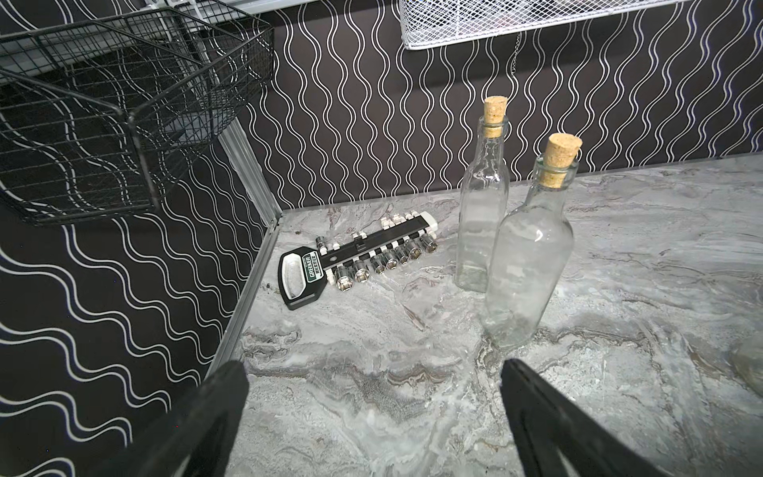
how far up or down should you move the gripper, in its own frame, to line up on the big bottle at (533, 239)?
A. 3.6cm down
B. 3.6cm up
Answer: A
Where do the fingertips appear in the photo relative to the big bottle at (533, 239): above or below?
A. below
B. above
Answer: A
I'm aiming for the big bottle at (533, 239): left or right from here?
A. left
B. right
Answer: B
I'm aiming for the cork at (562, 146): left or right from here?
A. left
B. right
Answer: B
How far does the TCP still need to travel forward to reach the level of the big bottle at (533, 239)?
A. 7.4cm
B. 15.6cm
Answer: B
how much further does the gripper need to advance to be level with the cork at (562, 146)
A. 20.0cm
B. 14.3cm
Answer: B
